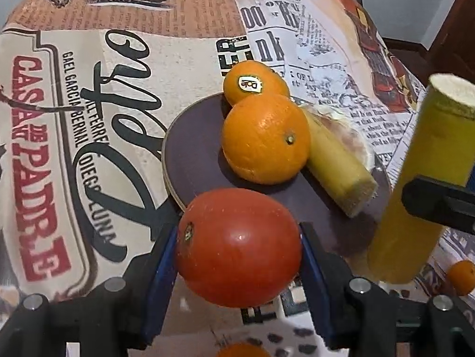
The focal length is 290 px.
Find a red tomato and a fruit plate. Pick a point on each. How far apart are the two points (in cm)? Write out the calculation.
Red tomato: pixel (239, 242), depth ≈ 9.0 cm
Fruit plate: pixel (195, 167), depth ≈ 21.6 cm
Offset in the image plane ≈ 3.8 cm
Depth offset = 21.6 − 9.0 = 12.6 cm
Straight-line distance = √(offset in the image plane² + depth offset²) = √(3.8² + 12.6²) = 13.2 cm
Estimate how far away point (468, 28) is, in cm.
136.6
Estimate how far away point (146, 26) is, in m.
0.34
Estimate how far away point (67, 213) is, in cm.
18.1
